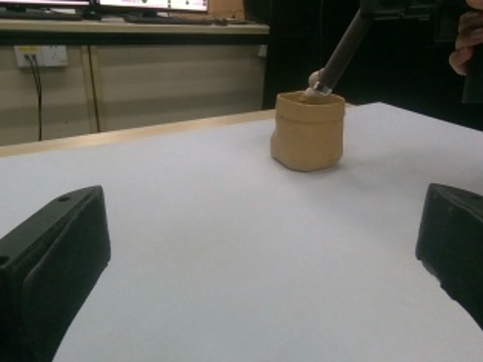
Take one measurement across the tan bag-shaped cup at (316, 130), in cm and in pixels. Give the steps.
Actual span ≈ 7.4 cm
Edge pixels: (276, 129), (342, 132)
Span in pixels = sqrt((342 - 276)^2 + (132 - 129)^2) = 66 px
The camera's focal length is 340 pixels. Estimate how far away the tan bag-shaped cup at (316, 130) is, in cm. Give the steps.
Distance from the camera = focal length * actual span / span in pixels = 340 * 7.4 / 66 = 38.1 cm
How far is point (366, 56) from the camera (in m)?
1.139
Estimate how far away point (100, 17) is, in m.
1.502
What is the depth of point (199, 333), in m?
0.187
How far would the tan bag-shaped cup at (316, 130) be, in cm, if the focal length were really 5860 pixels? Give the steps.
Distance from the camera = focal length * actual span / span in pixels = 5860 * 7.4 / 66 = 657.0 cm
